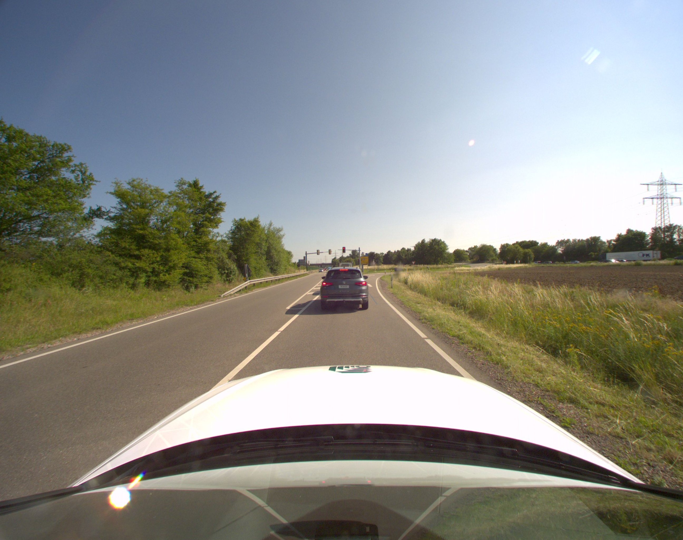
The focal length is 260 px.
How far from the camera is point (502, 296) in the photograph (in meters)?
9.54

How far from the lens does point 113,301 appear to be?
34.2ft

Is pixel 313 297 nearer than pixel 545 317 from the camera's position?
No

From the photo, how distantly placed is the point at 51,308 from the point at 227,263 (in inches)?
542

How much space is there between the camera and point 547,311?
6.16m

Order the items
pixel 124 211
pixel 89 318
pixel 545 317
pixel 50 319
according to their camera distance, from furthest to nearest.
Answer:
pixel 124 211 > pixel 89 318 > pixel 50 319 > pixel 545 317

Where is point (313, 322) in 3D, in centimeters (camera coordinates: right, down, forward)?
(-93, 153, 736)

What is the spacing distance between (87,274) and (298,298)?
873cm

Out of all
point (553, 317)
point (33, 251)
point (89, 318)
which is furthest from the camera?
point (33, 251)

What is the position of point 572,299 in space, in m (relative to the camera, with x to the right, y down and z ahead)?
(6.77, 0.92, 7.67)

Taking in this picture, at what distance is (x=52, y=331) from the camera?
667cm

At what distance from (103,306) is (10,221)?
5.99 metres

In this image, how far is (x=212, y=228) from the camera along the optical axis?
715 inches

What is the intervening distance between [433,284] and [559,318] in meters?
9.02

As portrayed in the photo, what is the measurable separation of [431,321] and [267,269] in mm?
34840

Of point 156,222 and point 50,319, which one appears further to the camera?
point 156,222

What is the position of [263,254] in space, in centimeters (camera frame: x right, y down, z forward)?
(-1235, -208, 3802)

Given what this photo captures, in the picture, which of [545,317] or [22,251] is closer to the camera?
[545,317]

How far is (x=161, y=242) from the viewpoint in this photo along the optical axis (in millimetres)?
13562

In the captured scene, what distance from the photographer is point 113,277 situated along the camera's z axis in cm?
1135

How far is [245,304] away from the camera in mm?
11551

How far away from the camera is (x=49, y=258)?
9930mm

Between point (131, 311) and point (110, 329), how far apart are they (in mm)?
2344
